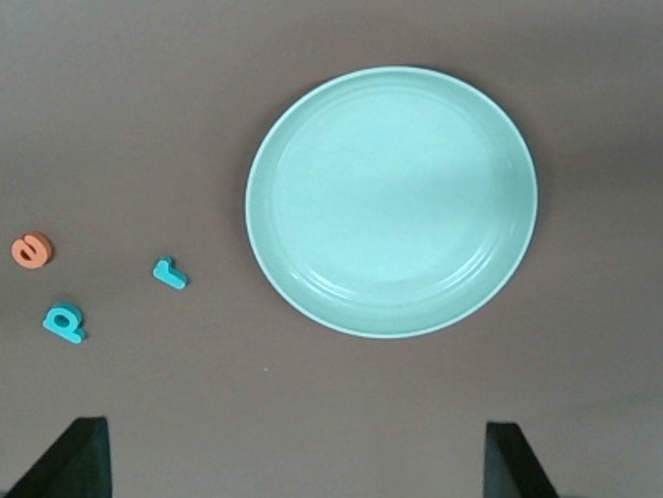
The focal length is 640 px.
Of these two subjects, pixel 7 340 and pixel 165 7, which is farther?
pixel 7 340

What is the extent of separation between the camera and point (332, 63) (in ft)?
1.367

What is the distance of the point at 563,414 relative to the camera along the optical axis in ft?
1.766

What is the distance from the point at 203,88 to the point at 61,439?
1.054 feet

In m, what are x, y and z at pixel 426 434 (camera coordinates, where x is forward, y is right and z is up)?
(0.549, 0.080, -0.156)

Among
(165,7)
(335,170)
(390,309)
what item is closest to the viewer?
(165,7)

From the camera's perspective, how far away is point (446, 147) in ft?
1.430

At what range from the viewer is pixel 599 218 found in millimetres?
462

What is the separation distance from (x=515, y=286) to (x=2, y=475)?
0.466 m

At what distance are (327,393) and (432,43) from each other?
288 millimetres

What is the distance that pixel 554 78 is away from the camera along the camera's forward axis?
0.419m

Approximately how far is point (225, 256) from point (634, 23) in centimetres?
32.6

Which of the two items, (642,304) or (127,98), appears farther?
(642,304)

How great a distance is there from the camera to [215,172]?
1.477 ft

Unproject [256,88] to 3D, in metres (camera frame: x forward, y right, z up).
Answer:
(0.424, -0.050, 0.108)

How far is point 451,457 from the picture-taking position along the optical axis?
560 mm

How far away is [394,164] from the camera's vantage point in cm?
44.2

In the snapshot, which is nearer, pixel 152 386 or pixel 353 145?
pixel 353 145

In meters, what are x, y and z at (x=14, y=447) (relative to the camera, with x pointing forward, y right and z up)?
(0.558, -0.270, -0.168)

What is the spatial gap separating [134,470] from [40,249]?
0.219 meters

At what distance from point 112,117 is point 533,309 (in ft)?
1.118

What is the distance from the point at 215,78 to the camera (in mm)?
422

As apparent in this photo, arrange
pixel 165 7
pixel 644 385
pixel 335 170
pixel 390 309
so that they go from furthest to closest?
1. pixel 644 385
2. pixel 390 309
3. pixel 335 170
4. pixel 165 7
